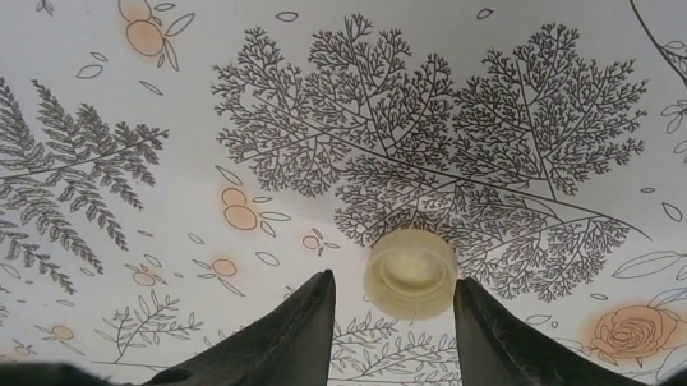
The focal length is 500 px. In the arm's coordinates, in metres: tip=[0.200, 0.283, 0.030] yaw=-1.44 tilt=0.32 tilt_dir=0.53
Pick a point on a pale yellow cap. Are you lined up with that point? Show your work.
Pale yellow cap: at (409, 271)
Going straight down, the gripper lands at: (399, 259)
Error right in the image ~ 0.003 m
Error up in the image ~ -0.004 m
Image right, in the arm's axes = (cos(yaw), sin(yaw)) = (cos(-1.44), sin(-1.44)) = (0.130, -0.991)
Image up, in the arm's axes = (-sin(yaw), cos(yaw)) = (0.991, 0.130)
Move = error right * image right + error up * image up = 0.003 * (0.130, -0.991) + (-0.004) * (0.991, 0.130) = (-0.004, -0.003) m
Target = tip + move = (0.200, 0.283) + (-0.004, -0.003) = (0.196, 0.280) m
Distance to move = sqrt((-0.004)**2 + (-0.003)**2) = 0.005 m
Lined up (within 0.02 m)? 0.005 < 0.02, so yes
